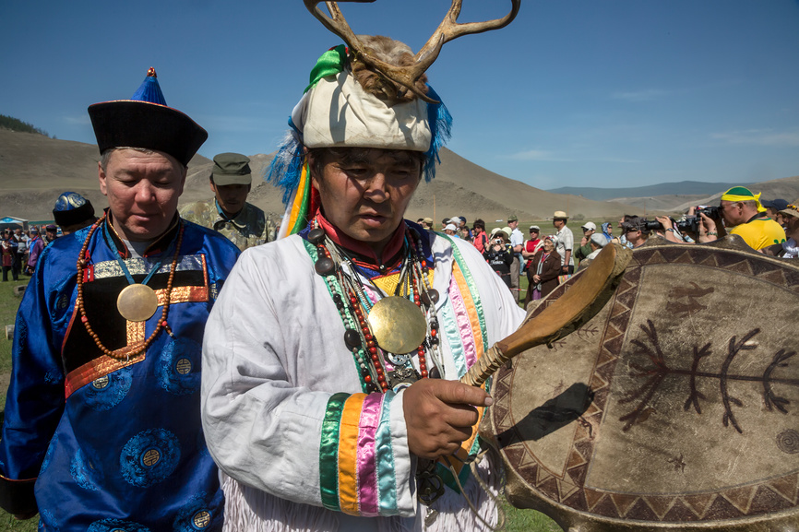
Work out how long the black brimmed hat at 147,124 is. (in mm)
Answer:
~221 mm
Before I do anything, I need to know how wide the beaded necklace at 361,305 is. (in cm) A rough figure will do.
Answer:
~16 cm
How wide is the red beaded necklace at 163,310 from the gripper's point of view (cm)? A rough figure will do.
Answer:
~17 cm
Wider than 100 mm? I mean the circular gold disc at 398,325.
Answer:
no
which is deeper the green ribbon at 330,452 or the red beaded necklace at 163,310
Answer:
the red beaded necklace
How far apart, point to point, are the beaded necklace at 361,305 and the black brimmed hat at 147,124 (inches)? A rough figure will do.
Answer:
~21 in
